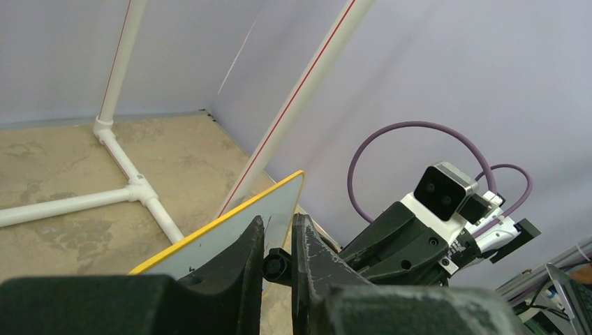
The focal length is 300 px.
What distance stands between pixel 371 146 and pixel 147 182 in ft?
1.86

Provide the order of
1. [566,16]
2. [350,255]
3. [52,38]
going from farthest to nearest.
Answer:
1. [566,16]
2. [52,38]
3. [350,255]

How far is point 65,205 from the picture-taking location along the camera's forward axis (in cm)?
49.7

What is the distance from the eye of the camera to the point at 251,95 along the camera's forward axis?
38.97 inches

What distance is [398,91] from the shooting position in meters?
0.77

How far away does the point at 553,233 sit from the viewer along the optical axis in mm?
682

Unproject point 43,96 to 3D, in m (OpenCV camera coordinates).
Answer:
(-0.529, -0.151, 0.609)

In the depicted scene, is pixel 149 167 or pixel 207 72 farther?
pixel 207 72

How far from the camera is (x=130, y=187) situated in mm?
592

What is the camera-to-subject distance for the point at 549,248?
0.69 metres

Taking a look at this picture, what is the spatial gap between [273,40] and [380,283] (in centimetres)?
85.1

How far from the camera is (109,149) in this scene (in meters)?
0.64

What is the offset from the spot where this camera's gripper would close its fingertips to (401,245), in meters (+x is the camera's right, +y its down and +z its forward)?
(0.095, 0.041, 0.110)

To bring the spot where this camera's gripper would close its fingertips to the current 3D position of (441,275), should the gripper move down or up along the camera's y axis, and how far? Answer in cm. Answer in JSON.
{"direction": "down", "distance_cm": 6.4}

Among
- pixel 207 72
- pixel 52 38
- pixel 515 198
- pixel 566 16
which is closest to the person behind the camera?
pixel 52 38

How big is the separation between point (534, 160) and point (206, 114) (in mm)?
926

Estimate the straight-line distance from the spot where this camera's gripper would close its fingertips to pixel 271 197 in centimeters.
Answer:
26.9

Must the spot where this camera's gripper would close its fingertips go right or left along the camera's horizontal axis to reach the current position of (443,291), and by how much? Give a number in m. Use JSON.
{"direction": "right", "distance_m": 0.024}

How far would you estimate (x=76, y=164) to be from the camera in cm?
58.9

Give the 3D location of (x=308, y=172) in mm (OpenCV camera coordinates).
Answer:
(24, 8, 952)

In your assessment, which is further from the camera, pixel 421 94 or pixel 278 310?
pixel 421 94

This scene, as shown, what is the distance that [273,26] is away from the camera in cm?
90.1

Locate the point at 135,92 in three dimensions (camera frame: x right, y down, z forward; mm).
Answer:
(-430, -202, 776)

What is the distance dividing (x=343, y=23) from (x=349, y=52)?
527 millimetres

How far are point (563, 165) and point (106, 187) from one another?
963 mm

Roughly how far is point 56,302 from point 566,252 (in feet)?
2.97

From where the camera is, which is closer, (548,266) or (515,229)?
(515,229)
